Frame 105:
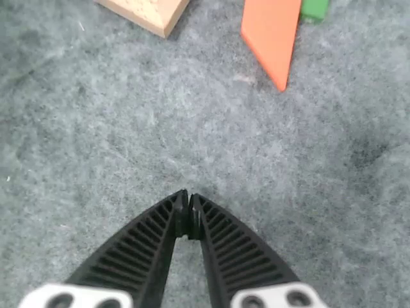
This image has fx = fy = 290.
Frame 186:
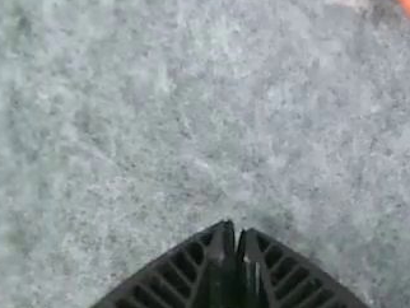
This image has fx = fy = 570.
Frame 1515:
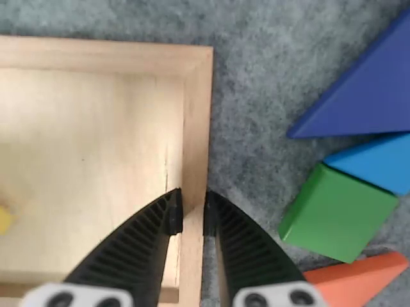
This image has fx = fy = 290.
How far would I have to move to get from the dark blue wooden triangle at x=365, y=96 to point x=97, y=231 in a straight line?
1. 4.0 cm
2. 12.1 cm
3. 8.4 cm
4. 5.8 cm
2
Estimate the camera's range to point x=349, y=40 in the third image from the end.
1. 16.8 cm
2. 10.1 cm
1
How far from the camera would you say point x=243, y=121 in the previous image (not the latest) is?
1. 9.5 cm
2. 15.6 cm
2
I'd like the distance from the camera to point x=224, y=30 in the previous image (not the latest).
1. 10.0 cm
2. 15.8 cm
2
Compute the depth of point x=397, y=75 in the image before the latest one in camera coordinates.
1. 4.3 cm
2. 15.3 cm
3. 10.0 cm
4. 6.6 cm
2
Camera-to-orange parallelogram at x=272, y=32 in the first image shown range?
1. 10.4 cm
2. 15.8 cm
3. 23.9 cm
2
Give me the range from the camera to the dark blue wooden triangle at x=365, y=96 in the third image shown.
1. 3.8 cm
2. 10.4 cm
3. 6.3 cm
2
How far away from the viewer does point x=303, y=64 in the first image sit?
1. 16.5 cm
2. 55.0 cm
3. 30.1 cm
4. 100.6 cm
1
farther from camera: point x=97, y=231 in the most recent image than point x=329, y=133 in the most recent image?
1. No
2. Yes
2
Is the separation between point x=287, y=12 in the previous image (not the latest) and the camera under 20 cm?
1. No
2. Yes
2
